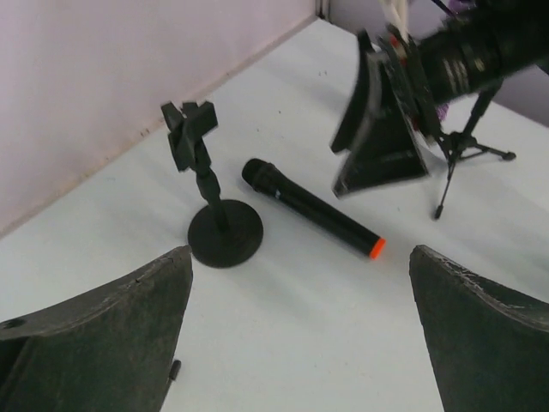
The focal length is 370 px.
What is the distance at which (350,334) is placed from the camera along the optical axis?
1.533 ft

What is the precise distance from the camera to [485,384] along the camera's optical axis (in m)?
0.082

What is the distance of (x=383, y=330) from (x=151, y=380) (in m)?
0.412

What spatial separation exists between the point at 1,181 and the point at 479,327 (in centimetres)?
64.7

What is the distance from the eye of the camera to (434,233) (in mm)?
535

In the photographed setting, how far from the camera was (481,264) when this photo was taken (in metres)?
0.504

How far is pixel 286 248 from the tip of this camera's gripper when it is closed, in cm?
39.3

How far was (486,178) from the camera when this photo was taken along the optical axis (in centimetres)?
58.1

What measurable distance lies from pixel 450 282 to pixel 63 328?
95 millimetres

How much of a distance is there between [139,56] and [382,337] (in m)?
0.558

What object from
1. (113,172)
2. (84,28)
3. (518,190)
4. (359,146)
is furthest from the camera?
(113,172)

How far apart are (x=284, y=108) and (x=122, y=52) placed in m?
0.280

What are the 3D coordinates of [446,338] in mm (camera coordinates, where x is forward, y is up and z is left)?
(105, -39, -51)

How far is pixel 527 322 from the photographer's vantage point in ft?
0.221

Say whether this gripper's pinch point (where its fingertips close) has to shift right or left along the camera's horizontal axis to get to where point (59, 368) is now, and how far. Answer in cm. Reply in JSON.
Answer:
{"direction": "left", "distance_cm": 5.1}

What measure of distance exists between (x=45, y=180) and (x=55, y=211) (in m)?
0.052

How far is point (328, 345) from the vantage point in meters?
0.463

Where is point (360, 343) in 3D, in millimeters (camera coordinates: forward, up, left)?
(460, -175, -110)

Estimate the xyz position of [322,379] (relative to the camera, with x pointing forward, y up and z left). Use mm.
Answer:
(441, -210, -59)

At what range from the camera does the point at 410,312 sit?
0.477 m

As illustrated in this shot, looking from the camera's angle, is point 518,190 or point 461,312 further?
point 518,190

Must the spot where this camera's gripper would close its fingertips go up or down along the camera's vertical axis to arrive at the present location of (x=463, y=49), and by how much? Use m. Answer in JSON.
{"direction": "up", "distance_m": 0.136}

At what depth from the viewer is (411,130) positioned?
26.1cm

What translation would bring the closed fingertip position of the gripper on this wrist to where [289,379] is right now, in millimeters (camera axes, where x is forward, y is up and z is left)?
(295, -191, -8)

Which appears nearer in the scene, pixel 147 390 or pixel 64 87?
pixel 147 390

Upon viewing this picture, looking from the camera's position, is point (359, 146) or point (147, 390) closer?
point (147, 390)

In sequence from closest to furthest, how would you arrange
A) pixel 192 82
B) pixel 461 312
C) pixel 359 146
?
pixel 461 312 < pixel 359 146 < pixel 192 82
